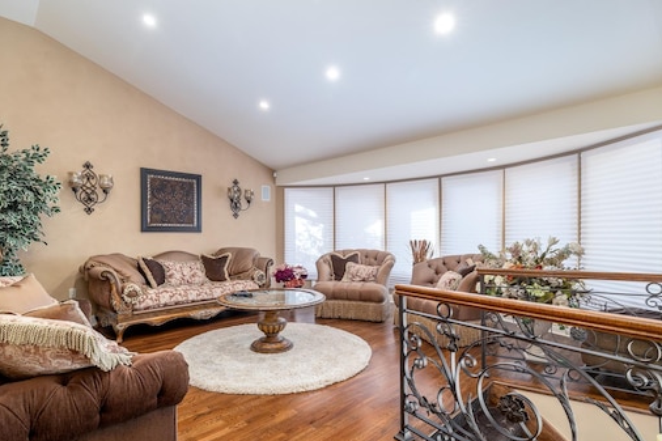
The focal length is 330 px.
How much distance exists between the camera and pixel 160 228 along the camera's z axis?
5041 millimetres

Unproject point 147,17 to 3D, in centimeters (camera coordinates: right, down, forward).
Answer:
(-197, -215, 351)

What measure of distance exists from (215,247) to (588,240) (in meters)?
5.33

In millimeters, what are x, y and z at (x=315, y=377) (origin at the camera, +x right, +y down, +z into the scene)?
(-137, 1338, 2727)

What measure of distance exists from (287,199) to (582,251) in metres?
4.93

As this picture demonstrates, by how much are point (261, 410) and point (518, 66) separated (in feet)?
12.0

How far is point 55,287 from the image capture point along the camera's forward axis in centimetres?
399

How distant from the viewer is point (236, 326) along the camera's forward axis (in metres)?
4.29

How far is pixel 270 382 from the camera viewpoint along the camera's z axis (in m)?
2.61

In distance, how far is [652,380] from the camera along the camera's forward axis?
1.14 m

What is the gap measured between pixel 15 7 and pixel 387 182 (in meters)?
5.66

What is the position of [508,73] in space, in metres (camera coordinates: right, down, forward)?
(1.67, -1.38, 3.33)

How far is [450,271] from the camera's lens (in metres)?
4.35

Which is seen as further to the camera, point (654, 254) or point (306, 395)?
point (654, 254)

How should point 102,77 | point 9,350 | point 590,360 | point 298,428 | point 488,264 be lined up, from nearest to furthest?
point 9,350
point 298,428
point 590,360
point 488,264
point 102,77

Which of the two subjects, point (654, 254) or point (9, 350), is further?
point (654, 254)

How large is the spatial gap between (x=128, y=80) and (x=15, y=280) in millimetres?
3501

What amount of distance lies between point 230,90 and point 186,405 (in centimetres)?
381

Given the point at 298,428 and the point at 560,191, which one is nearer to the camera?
the point at 298,428

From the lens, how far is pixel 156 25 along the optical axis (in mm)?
3597

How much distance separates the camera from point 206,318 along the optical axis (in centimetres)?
459

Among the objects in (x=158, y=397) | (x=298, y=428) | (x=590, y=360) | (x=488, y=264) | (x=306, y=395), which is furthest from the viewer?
(x=488, y=264)

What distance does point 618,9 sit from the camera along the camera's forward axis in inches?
102
